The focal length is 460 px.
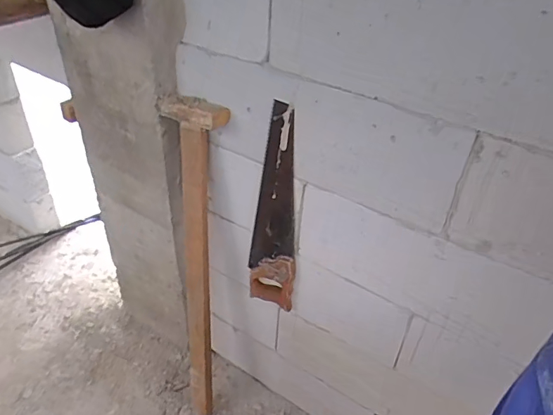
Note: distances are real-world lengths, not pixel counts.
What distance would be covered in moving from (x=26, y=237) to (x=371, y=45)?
1.621m

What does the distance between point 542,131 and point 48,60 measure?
46.12 inches

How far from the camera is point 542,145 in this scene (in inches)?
23.95

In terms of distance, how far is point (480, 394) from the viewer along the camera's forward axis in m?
0.900

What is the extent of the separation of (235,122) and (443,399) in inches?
28.70

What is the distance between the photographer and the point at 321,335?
1108 millimetres

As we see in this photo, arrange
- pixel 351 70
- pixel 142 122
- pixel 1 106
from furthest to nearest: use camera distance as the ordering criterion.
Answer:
1. pixel 1 106
2. pixel 142 122
3. pixel 351 70

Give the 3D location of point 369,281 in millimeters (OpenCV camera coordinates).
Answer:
(188, 148, 917)

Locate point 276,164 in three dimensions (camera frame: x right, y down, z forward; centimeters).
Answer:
(-0.1, -8.6, 90.4)

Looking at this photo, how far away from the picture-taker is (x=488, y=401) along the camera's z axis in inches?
35.14

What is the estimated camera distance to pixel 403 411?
1.077m

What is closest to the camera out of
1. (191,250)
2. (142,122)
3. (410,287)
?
(410,287)

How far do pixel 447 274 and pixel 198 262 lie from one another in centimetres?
56.7

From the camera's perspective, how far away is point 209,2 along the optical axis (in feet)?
2.615

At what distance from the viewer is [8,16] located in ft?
3.044

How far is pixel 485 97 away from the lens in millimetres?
615

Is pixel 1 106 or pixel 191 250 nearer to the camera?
pixel 191 250

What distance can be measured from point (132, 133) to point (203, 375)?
27.12 inches

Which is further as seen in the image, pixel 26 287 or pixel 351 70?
pixel 26 287

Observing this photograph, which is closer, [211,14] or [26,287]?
[211,14]

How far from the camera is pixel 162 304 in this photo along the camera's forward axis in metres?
1.407

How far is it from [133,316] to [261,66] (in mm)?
1105

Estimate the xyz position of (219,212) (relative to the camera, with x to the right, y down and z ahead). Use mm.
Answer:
(-136, 11, 1091)
